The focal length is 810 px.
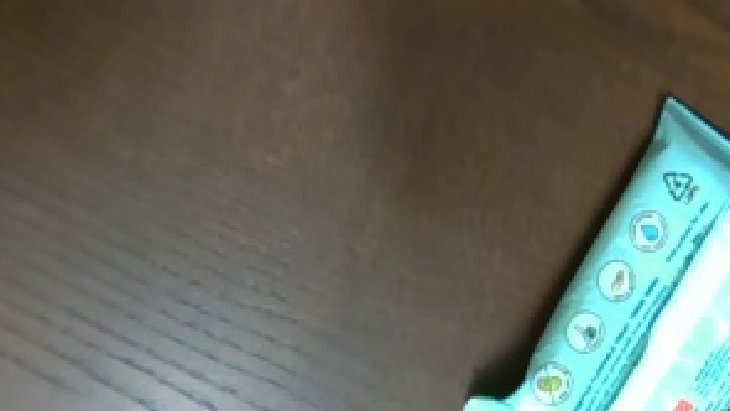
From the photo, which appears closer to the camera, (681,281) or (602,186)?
(681,281)

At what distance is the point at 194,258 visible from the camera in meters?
0.265

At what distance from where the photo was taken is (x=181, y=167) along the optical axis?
0.871 ft

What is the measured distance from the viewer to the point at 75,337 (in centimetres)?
26.5

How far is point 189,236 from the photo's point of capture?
0.265 m

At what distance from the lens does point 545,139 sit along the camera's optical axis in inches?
10.46

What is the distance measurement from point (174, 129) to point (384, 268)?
79 mm

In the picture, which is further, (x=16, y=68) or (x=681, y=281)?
(x=16, y=68)

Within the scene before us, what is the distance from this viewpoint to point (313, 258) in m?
0.265

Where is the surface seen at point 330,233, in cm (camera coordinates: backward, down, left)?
(-26.5, 1.0, 1.1)

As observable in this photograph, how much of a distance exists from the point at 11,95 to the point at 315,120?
0.093 m

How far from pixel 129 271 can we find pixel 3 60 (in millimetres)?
74

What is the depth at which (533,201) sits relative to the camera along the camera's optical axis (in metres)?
0.266

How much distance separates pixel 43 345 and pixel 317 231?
9.4 centimetres

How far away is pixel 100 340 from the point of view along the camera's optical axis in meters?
0.265

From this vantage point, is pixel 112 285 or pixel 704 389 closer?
pixel 704 389

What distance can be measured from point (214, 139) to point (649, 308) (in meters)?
0.147

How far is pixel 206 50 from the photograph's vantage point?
26.6 cm

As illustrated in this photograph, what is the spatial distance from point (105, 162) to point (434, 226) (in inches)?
4.15

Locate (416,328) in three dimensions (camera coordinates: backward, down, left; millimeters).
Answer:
(-265, 41, -18)

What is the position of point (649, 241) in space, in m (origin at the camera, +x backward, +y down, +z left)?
(-0.245, 0.011, -0.090)
